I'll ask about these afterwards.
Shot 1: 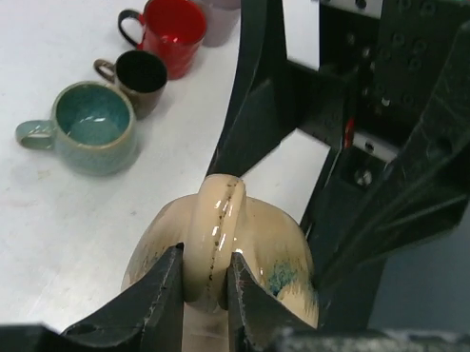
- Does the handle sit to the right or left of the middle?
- left
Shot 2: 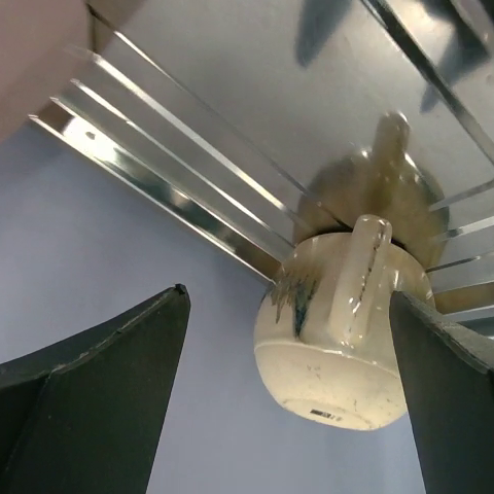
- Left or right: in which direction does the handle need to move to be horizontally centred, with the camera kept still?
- left
